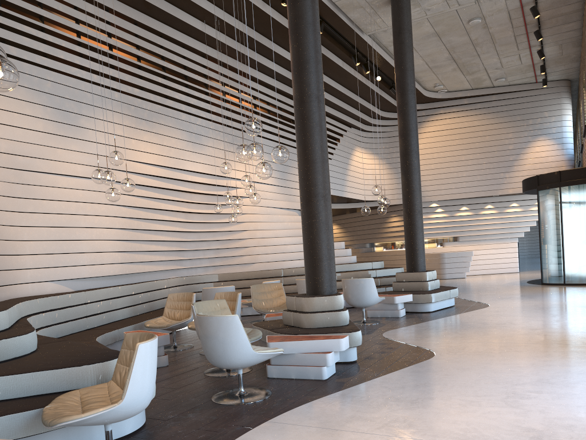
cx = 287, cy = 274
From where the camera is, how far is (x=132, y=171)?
26.5 feet

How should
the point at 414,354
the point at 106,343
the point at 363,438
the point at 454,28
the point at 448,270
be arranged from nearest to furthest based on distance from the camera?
the point at 363,438 → the point at 414,354 → the point at 106,343 → the point at 454,28 → the point at 448,270

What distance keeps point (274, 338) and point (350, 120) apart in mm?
12248

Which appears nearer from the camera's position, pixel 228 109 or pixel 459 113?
pixel 228 109

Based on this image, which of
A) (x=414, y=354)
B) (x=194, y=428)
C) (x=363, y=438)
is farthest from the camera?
(x=414, y=354)

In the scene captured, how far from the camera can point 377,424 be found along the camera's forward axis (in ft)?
11.5

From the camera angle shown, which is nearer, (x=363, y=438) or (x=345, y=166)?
(x=363, y=438)

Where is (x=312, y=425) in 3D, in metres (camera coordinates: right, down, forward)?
(0.18, 1.06, 3.56)

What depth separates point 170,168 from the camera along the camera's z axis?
29.4ft

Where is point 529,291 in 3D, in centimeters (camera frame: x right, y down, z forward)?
(548, 39, 1141)

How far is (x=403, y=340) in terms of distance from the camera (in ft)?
21.5

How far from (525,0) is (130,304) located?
997 centimetres

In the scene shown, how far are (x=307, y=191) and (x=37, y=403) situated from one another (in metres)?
3.73

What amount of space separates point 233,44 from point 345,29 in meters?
2.55

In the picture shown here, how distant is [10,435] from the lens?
3062mm

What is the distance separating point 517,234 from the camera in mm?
18067

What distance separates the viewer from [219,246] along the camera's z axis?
10746 millimetres

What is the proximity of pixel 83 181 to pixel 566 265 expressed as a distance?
35.9 ft

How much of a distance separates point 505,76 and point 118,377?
1568cm

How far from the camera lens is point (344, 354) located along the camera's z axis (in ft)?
17.9

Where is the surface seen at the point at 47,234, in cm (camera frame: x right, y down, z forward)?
(-318, -54, 670)

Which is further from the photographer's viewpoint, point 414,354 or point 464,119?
point 464,119

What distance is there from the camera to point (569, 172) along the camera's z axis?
12.0 metres
